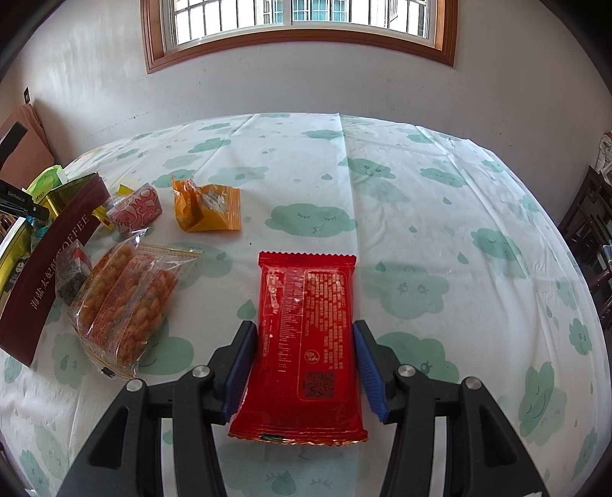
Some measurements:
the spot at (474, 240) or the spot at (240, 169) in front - the spot at (474, 240)
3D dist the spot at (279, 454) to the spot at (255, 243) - 14 cm
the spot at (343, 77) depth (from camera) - 79 cm
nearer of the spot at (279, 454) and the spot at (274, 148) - the spot at (279, 454)
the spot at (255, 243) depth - 17 cm
